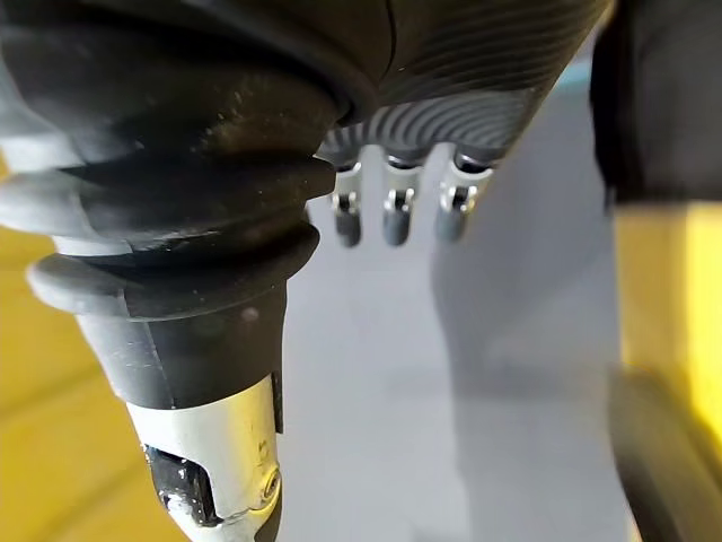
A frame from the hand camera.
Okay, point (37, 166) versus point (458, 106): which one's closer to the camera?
point (37, 166)

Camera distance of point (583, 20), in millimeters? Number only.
65

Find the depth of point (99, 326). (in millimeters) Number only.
56

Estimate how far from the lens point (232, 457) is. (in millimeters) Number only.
78

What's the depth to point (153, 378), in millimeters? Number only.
62

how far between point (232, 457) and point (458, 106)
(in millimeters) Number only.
98

